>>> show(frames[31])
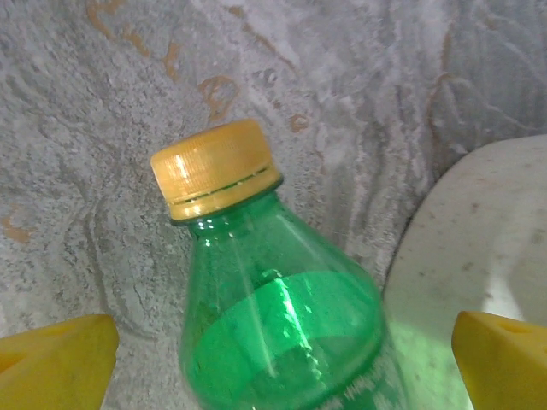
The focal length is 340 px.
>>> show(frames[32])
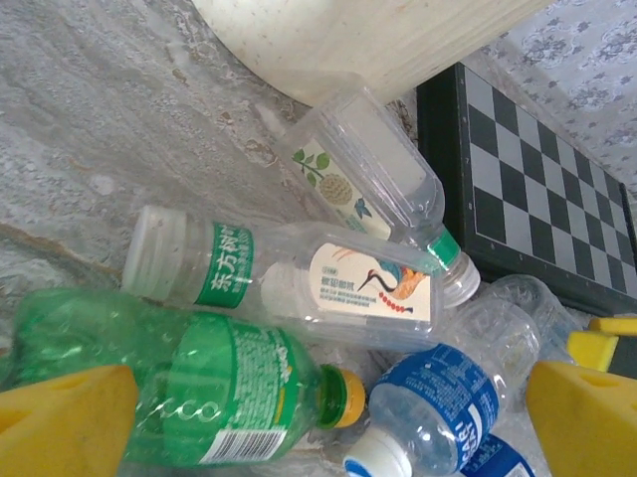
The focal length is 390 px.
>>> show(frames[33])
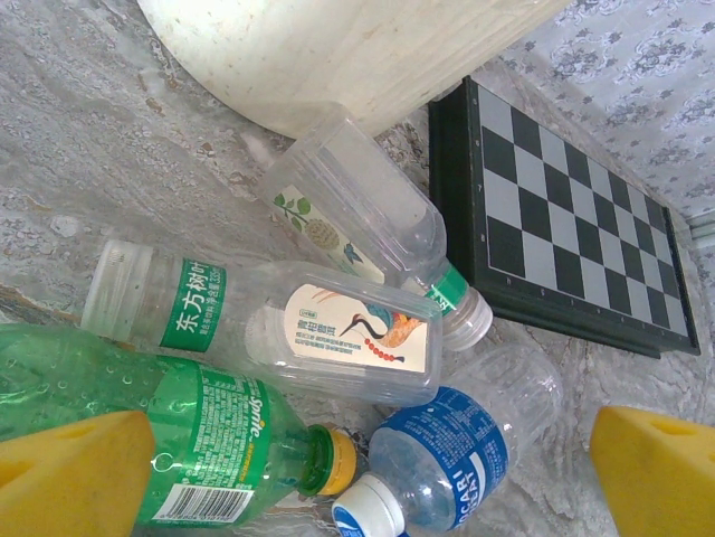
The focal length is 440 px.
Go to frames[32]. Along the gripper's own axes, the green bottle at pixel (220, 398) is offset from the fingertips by 3.9 cm to the left, 4.1 cm down and 3.2 cm forward.
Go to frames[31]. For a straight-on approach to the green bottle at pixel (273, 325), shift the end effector 0.2 cm to the left and 1.3 cm up.
